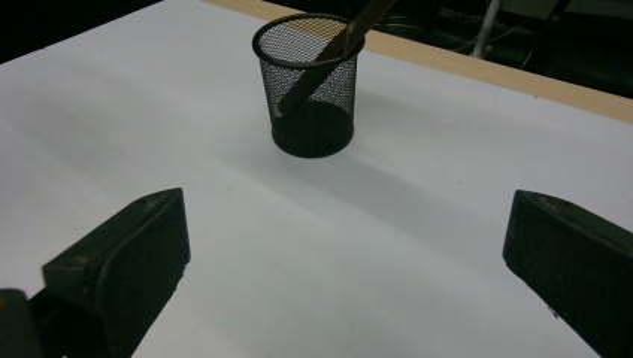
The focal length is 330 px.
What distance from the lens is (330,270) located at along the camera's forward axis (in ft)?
0.763

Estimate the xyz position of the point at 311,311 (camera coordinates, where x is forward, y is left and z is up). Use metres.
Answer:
(0.215, 0.003, -0.088)

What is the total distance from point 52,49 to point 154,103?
0.230 metres

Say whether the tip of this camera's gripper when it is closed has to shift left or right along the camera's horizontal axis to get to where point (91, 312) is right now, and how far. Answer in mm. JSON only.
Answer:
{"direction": "left", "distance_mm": 46}

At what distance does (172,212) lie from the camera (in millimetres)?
78

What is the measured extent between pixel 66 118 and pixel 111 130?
0.064 m

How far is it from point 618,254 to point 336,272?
0.605 feet

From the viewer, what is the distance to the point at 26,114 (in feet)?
1.193

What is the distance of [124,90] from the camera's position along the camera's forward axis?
390 millimetres

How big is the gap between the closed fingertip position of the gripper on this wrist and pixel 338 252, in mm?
139

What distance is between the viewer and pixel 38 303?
52 mm

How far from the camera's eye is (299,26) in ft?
0.948

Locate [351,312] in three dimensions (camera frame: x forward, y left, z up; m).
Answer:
(0.213, -0.024, -0.089)

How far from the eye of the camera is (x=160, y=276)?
72 millimetres

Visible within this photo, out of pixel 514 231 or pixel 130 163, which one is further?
pixel 130 163

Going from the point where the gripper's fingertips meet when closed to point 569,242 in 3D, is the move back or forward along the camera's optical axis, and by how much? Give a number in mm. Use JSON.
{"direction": "back", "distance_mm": 43}

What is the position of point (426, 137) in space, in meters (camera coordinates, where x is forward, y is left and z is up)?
(0.319, -0.109, 0.040)

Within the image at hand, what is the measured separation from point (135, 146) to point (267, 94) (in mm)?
152

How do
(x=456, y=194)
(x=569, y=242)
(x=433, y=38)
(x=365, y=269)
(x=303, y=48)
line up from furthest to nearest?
(x=433, y=38) → (x=303, y=48) → (x=456, y=194) → (x=365, y=269) → (x=569, y=242)

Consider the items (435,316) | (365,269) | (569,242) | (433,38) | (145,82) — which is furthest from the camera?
(433,38)

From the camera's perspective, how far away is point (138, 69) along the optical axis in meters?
0.419

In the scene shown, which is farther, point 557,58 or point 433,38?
point 433,38

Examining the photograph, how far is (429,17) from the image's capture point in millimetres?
1654

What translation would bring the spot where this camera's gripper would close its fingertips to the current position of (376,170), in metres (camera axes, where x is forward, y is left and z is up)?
(0.181, -0.046, 0.013)

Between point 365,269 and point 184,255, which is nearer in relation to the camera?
point 184,255

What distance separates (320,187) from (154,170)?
0.512 ft

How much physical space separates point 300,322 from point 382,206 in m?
0.112
